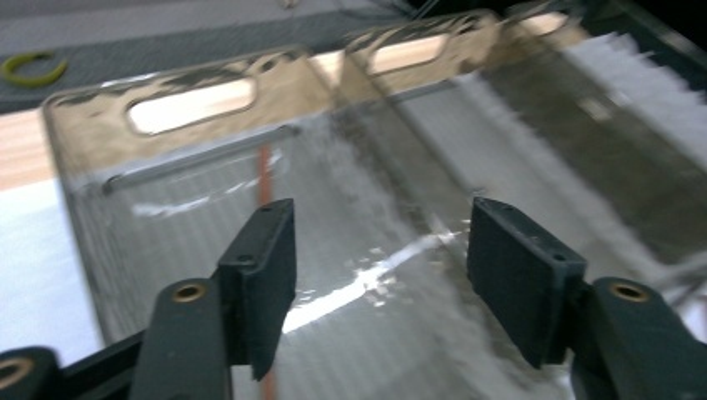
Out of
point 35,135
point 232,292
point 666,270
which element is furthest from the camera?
point 666,270

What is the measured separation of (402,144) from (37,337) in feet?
0.787

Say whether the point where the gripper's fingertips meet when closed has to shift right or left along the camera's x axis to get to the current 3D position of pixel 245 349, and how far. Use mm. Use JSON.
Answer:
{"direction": "left", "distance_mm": 31}

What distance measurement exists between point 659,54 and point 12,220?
1.938ft

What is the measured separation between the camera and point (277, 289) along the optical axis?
0.081 m

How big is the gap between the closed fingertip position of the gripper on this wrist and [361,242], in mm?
148

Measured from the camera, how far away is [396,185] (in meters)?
0.208

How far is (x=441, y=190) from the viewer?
228 mm

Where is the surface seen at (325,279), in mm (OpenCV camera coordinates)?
(-18, 52, 240)

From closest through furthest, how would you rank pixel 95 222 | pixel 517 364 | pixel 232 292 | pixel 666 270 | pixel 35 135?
pixel 232 292 → pixel 95 222 → pixel 517 364 → pixel 35 135 → pixel 666 270

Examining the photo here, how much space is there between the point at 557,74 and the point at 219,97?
0.910 ft

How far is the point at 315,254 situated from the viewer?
0.249 meters

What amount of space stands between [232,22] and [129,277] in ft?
5.105

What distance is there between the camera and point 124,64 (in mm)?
1256

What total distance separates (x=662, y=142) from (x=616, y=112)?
4.0cm

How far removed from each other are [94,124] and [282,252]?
200 millimetres

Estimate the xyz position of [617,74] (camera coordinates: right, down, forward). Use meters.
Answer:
(0.302, -0.145, 0.411)

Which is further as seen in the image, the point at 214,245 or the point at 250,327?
the point at 214,245

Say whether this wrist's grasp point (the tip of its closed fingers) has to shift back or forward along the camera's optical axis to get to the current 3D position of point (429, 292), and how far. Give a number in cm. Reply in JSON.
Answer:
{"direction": "forward", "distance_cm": 10.5}

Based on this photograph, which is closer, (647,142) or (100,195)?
(100,195)

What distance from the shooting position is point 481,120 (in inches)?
14.12

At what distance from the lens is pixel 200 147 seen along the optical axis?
0.275 metres

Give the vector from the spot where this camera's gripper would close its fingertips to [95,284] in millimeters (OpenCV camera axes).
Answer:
(-117, 28, 37)

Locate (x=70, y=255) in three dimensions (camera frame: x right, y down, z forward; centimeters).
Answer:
(-17.6, 3.4, 22.3)

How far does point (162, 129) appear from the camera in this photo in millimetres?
247

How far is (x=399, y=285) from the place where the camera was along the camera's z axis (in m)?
0.247

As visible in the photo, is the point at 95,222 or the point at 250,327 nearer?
the point at 250,327
